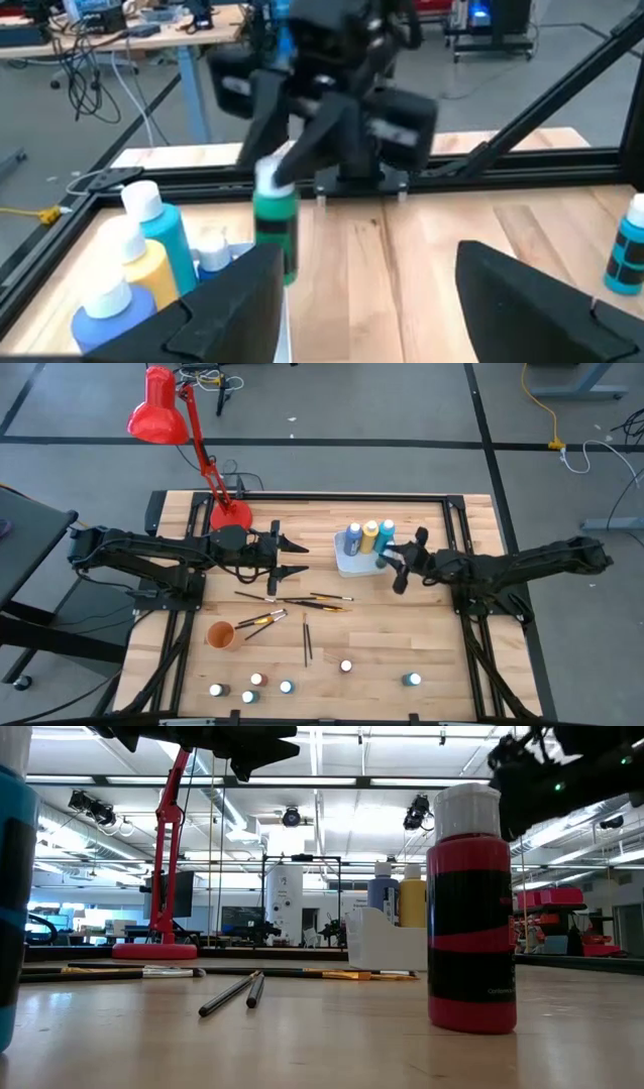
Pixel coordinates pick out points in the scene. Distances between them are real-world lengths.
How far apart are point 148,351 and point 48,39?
2.17 metres

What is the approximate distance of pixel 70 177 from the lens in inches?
102.84

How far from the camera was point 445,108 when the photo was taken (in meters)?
3.04

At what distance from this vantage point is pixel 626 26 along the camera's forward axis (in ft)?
1.78

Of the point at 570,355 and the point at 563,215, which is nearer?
the point at 570,355

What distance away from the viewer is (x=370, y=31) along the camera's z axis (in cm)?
36.1

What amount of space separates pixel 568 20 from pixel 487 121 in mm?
2218

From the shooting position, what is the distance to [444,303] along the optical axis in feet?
1.56

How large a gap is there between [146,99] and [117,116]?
0.27 metres

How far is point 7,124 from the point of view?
3.31m

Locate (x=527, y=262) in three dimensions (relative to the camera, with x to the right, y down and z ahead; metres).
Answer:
(0.224, 0.087, 0.521)

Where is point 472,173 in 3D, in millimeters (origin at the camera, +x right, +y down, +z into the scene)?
(200, -11, 642)

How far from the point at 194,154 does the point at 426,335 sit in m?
0.50

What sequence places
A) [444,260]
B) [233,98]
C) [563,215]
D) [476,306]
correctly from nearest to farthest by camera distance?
[476,306], [233,98], [444,260], [563,215]

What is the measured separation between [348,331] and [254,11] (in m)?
1.86

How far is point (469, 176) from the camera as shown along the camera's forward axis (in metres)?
0.64

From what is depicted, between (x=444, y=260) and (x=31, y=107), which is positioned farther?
(x=31, y=107)

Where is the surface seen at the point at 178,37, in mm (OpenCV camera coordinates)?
(-548, -556, 1866)

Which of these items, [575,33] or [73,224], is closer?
[73,224]

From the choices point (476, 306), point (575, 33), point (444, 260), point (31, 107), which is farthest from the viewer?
point (575, 33)

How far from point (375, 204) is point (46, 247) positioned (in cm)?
40.6

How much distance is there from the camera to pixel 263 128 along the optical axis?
354mm

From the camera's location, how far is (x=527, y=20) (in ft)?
12.43
